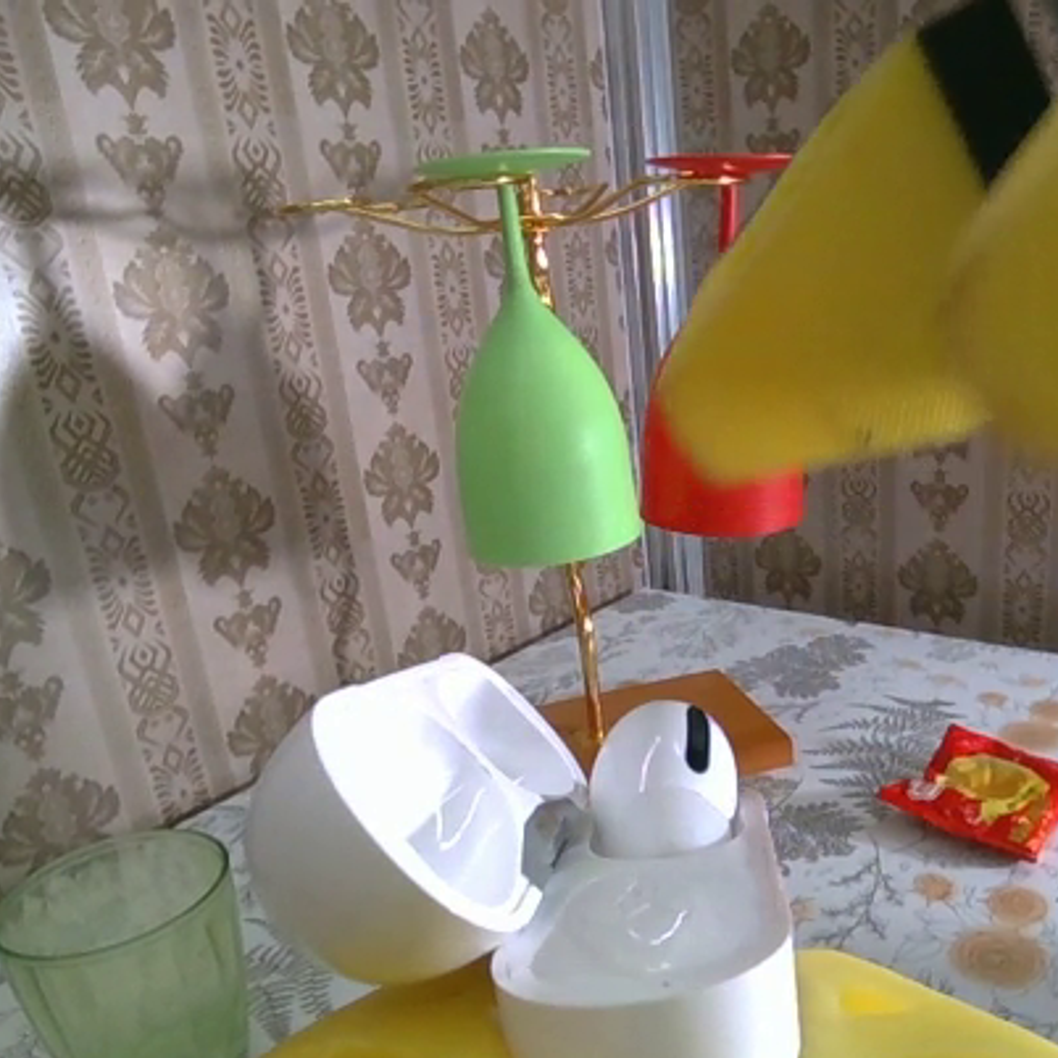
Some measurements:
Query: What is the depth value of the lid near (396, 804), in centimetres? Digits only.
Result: 6.9
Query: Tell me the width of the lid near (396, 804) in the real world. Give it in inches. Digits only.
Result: 0.8
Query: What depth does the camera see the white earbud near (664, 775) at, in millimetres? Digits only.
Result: 93
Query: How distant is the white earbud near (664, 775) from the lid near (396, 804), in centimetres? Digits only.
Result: 3.0
